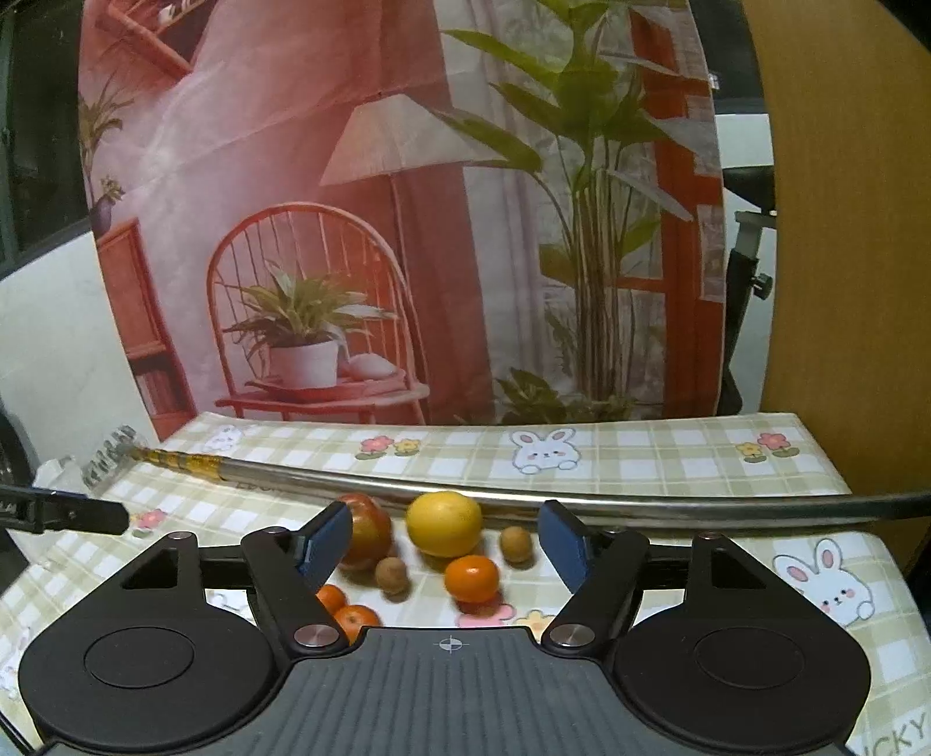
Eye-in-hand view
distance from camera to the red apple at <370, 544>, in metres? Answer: The depth is 0.314 m.
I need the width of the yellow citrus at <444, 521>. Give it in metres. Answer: Looks like 0.058 m.
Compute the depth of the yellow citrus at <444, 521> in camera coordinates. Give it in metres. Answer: I'd estimate 0.318 m.
